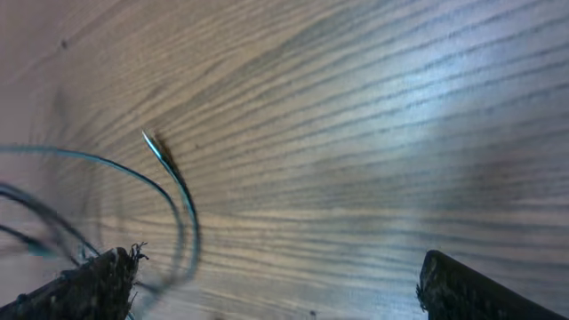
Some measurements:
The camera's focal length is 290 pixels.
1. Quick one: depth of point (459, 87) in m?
Roughly 0.146 m.
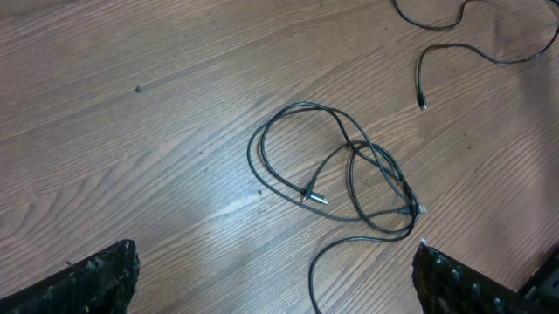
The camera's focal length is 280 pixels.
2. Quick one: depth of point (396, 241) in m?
Roughly 0.445 m.
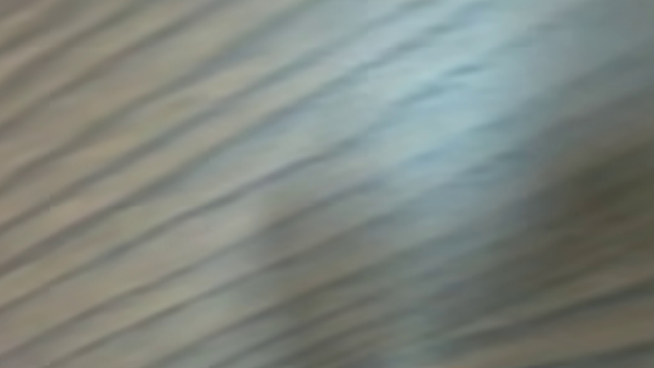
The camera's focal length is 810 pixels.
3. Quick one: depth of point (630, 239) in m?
Roughly 0.161 m.
